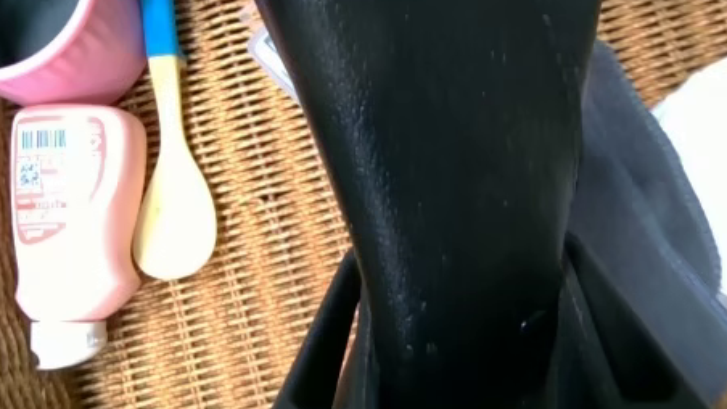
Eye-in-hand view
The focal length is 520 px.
Find the depth of the pink bottle at (78, 142). Answer in millimeters. Number only. Answer: 217
